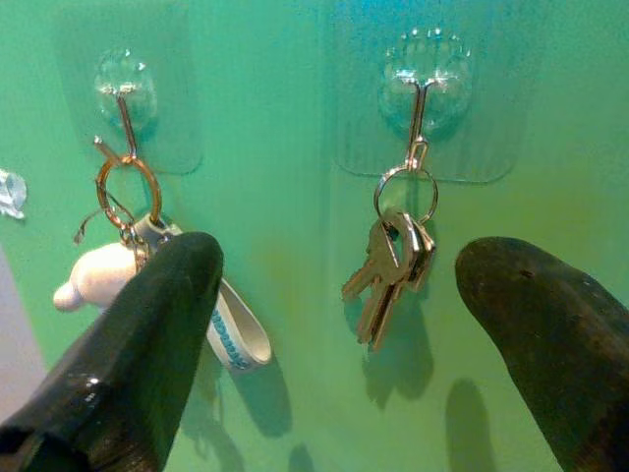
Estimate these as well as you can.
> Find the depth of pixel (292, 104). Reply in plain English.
0.128m, roughly.
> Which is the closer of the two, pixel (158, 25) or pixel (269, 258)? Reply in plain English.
I'd say pixel (158, 25).
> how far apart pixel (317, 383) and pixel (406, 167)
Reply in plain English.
The distance is about 0.104m.
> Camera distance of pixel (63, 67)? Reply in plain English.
That's 0.143m.
